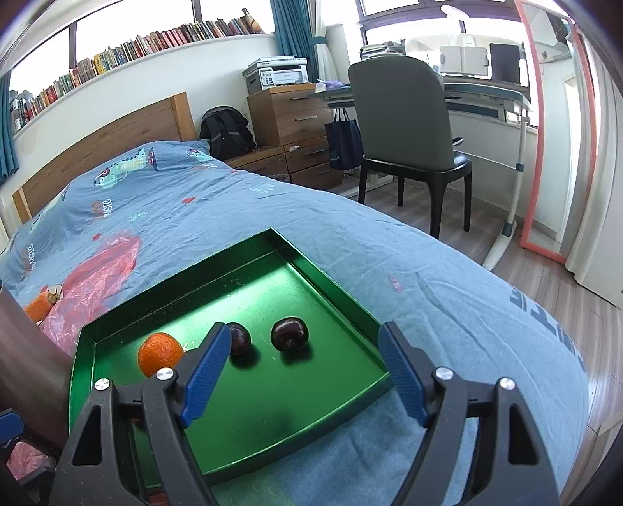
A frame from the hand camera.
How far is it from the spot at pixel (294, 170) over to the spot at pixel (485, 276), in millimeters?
1555 millimeters
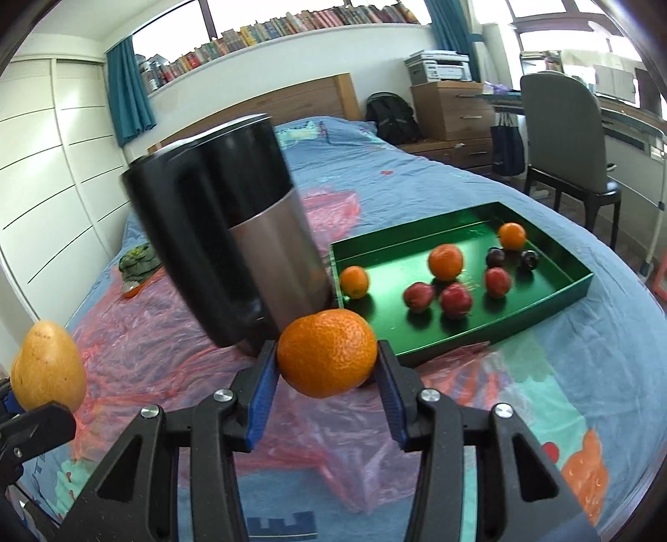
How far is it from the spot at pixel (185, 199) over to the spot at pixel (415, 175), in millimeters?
650 millimeters
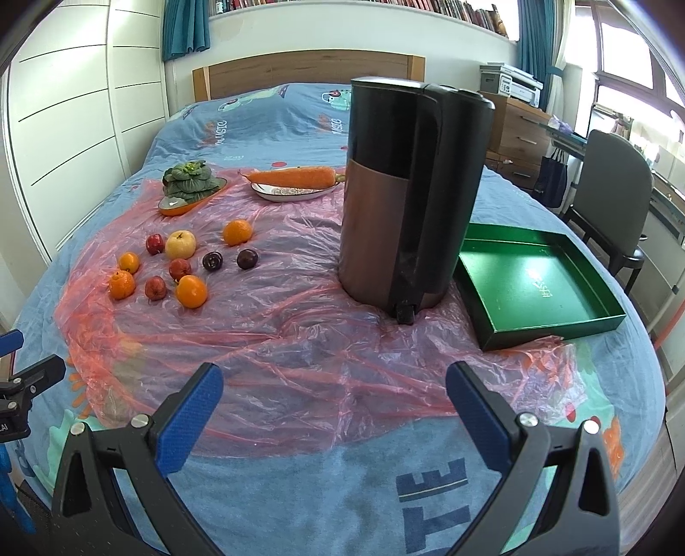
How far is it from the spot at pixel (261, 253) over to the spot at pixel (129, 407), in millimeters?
263 millimeters
